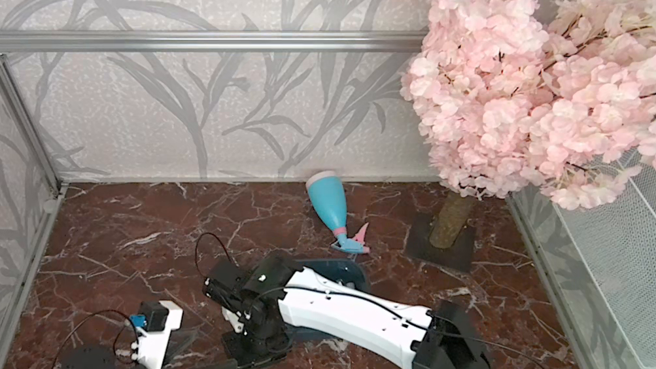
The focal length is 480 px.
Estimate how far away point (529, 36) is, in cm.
60.3
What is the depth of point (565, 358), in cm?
93.3
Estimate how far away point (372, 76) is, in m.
1.053
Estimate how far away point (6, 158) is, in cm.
106.7
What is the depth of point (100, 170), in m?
1.253
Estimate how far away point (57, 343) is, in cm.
95.5
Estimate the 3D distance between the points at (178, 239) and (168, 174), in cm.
22.3
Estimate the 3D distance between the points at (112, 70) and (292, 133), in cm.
43.3
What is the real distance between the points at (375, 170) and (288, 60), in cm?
39.2
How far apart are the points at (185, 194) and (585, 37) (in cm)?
86.1
